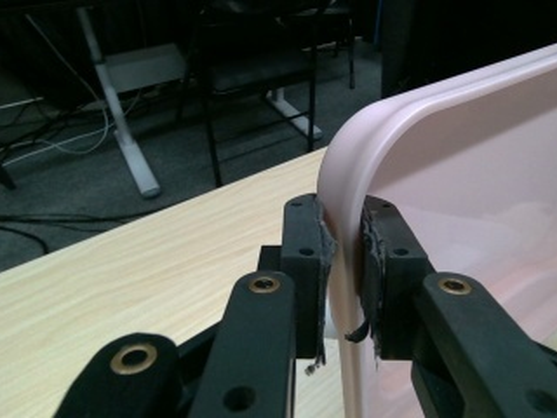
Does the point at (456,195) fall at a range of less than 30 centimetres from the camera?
Yes

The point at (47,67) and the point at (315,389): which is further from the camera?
point at (47,67)

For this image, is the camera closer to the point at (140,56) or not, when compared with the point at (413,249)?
No

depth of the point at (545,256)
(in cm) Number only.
22.1

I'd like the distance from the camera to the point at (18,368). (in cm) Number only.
33.9

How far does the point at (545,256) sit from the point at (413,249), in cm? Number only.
20.1

